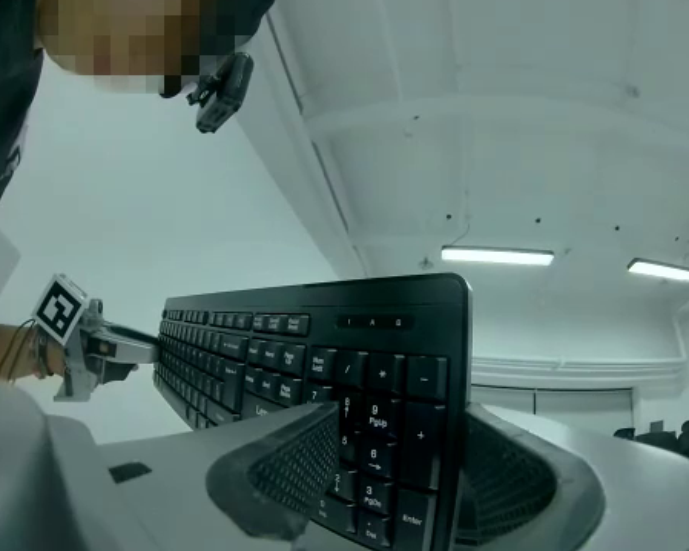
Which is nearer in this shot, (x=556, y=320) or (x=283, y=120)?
(x=283, y=120)

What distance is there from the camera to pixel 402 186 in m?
2.55

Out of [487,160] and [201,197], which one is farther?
[487,160]

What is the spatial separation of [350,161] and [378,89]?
84.8cm

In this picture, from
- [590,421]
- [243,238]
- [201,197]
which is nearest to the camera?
[201,197]

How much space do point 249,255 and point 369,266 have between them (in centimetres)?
251.7

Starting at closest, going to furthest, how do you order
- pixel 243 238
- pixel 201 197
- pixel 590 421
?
pixel 201 197
pixel 243 238
pixel 590 421

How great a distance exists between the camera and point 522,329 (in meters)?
2.73

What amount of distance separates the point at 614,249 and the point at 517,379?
2.30 metres

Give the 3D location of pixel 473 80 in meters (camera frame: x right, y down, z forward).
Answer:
(0.959, -1.654, 1.426)

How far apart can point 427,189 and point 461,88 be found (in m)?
1.13

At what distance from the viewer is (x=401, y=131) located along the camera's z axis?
2.05 meters

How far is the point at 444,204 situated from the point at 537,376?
2.71 m

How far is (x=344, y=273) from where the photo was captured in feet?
10.91

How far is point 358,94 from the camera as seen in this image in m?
1.88

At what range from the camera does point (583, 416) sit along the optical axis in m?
1.88

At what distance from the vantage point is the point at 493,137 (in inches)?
67.80

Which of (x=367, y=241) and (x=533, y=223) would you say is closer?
(x=533, y=223)

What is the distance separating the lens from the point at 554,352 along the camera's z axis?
7.662ft

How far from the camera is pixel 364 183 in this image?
2694 millimetres

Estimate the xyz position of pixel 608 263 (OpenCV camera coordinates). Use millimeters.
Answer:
(3573, -247, 1943)

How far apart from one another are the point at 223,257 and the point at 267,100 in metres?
1.57

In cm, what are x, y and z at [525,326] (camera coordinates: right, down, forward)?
(265.7, 74.5, 273.3)
